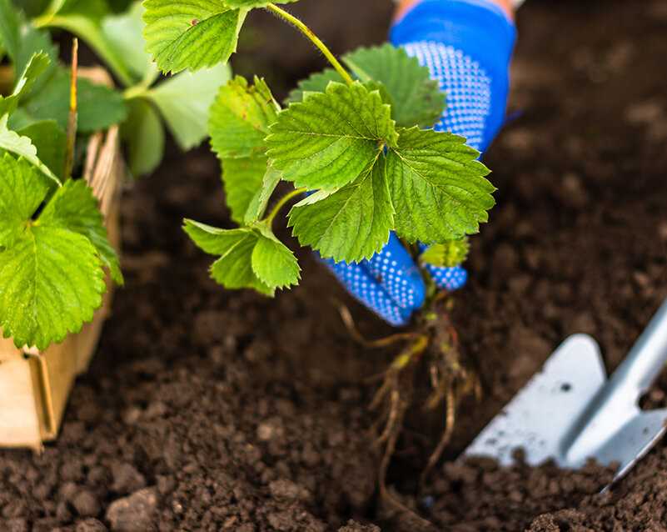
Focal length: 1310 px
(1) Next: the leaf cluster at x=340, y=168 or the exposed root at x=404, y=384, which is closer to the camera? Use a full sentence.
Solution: Checking the leaf cluster at x=340, y=168 against the exposed root at x=404, y=384, the one with less depth is the leaf cluster.
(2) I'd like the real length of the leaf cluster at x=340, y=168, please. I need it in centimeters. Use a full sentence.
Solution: The true length of the leaf cluster at x=340, y=168, not its pixel size, is 16.9 centimeters.
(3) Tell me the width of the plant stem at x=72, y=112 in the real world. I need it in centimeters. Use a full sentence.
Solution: The plant stem at x=72, y=112 is approximately 0.4 centimeters in width.
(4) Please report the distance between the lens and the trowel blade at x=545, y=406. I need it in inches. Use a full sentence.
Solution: The trowel blade at x=545, y=406 lies at roughly 35.7 inches from the camera.
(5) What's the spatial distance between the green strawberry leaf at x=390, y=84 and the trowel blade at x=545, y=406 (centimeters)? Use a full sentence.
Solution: Measured point to point, the green strawberry leaf at x=390, y=84 and the trowel blade at x=545, y=406 are 25.4 centimeters apart.
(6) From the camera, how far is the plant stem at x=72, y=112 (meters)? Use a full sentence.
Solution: From the lens, the plant stem at x=72, y=112 is about 0.809 meters away.
